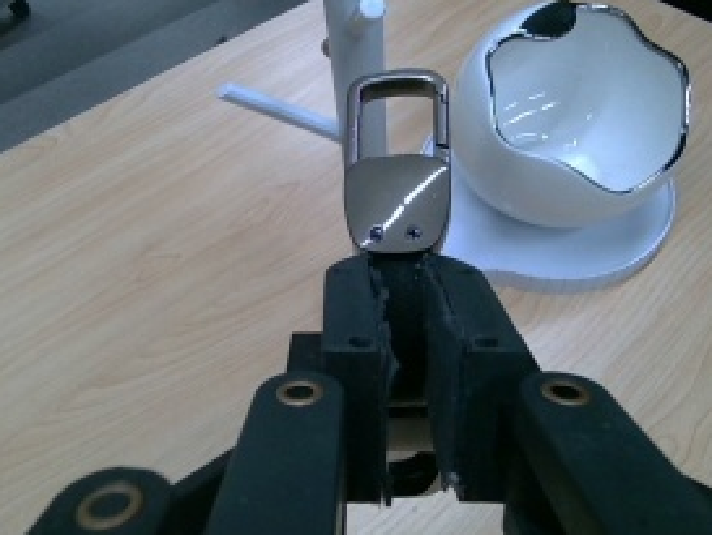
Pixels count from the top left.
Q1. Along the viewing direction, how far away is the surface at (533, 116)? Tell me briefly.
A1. About 15.0 inches.

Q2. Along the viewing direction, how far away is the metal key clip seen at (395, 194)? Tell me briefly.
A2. About 4.8 inches.

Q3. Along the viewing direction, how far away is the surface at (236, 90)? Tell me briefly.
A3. About 8.2 inches.

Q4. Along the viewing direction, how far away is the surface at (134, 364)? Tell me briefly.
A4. About 13.0 inches.

